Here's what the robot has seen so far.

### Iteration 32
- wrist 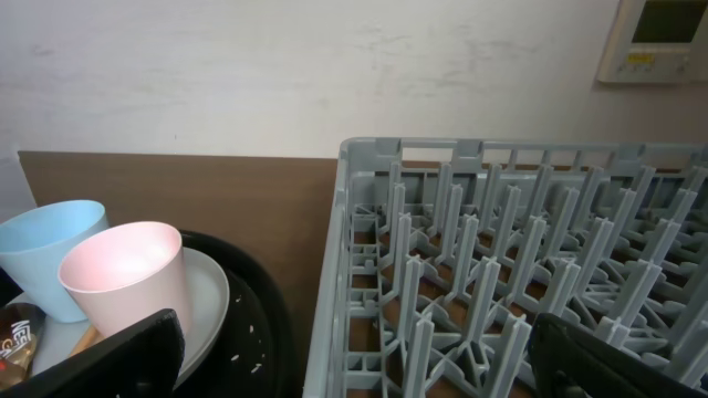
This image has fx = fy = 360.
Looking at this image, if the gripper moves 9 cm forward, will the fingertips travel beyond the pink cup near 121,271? No
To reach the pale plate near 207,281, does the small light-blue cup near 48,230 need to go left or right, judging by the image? right
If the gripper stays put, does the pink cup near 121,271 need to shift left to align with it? No

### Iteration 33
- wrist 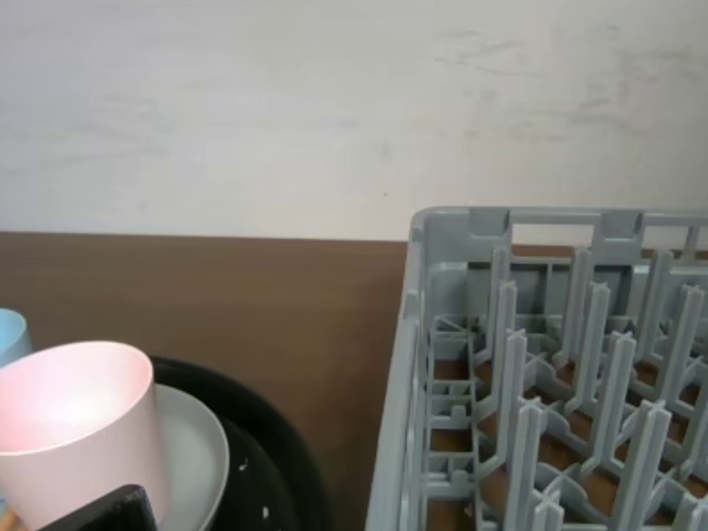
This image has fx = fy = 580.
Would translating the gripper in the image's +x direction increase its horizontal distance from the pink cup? Yes
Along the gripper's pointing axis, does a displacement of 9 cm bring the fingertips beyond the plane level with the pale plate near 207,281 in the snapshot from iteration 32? No
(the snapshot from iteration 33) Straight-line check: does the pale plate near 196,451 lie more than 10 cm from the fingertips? Yes
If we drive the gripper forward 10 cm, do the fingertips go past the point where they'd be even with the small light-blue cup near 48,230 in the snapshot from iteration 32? No
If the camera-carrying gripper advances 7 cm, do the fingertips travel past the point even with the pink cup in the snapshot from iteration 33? No
